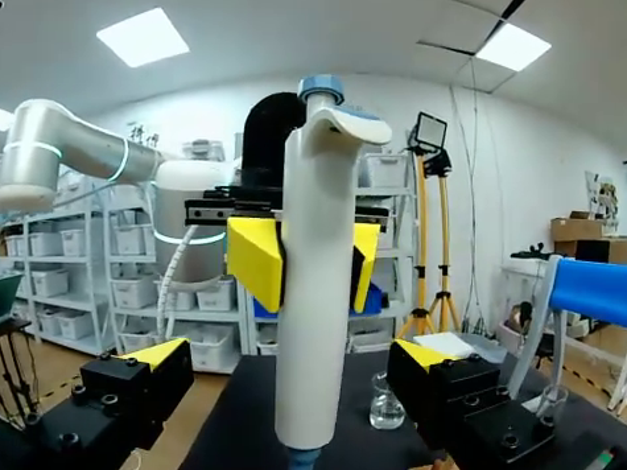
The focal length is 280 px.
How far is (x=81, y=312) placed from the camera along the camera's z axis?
6.717 ft

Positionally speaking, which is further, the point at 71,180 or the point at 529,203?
the point at 529,203

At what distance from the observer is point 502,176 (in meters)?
2.424

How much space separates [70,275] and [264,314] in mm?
2463

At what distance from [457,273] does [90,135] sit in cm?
274.1

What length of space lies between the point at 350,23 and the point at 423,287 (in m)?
1.970

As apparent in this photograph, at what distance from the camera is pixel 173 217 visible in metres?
0.319

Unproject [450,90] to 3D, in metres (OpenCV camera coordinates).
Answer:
(1.478, -1.532, 2.411)

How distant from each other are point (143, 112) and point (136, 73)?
530mm

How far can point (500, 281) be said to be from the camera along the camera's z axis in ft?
7.882

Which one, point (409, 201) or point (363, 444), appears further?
point (409, 201)

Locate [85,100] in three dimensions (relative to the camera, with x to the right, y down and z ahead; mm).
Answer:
(-2432, -1512, 1995)

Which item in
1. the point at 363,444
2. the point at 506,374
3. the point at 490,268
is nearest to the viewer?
the point at 363,444

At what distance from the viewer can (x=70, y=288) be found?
2220 mm

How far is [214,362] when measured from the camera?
175.7cm

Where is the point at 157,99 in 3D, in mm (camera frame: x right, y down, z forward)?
(-1596, -1447, 2339)

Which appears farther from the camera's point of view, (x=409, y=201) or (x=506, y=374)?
(x=409, y=201)

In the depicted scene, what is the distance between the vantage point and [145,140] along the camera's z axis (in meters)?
2.329

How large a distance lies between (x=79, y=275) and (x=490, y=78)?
4903 millimetres

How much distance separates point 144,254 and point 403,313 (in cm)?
199.9

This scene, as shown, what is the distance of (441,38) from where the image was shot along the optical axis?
170.2 cm

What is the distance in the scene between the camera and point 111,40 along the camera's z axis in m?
1.289

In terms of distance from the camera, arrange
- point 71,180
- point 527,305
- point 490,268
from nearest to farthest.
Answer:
point 527,305 → point 71,180 → point 490,268
